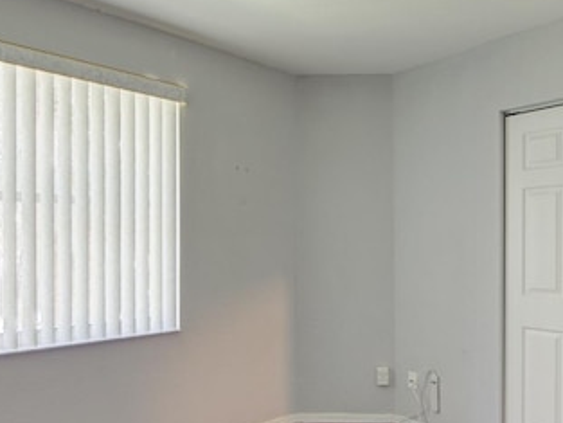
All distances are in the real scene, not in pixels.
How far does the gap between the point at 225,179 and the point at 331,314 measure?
1.24 meters

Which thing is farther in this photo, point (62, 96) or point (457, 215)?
point (457, 215)

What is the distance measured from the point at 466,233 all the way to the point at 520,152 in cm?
58

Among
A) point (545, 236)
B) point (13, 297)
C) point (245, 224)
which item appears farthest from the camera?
point (245, 224)

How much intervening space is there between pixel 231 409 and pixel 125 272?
1161 mm

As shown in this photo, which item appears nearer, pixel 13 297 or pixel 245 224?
pixel 13 297

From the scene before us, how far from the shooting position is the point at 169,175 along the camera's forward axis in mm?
3154

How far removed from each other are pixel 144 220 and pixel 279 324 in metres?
1.24

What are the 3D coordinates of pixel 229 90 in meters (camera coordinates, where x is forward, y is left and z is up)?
(3.52, 0.33, 0.75)

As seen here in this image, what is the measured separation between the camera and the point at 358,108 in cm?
391

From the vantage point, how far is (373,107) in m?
3.89

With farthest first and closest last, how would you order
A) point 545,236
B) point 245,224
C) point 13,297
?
point 245,224
point 545,236
point 13,297

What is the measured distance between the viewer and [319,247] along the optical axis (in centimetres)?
384

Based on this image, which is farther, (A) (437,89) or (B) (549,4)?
(A) (437,89)

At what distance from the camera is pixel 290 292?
12.3ft

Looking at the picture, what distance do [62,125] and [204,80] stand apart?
0.97 metres

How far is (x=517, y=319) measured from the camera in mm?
3061

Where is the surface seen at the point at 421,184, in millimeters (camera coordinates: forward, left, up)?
(3644, -969, 174)

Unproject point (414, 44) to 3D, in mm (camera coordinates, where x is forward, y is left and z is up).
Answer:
(3309, -813, 997)

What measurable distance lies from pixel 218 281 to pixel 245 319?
0.34m

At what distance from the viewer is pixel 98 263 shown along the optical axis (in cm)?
280

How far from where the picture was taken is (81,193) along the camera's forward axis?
2757 mm

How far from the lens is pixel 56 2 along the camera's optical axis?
9.13 feet
